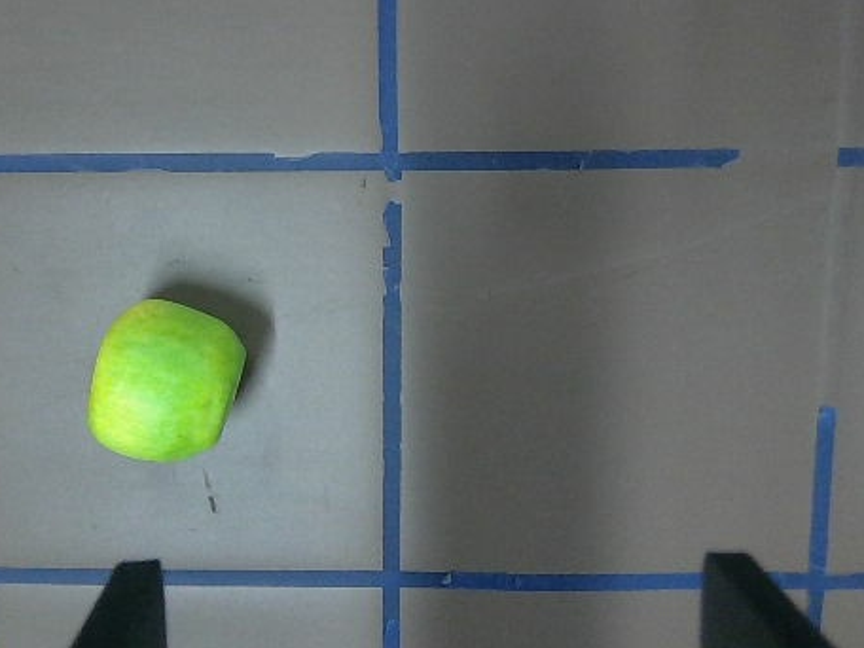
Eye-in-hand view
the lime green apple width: 6.9 centimeters.
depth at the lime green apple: 41.4 centimeters.
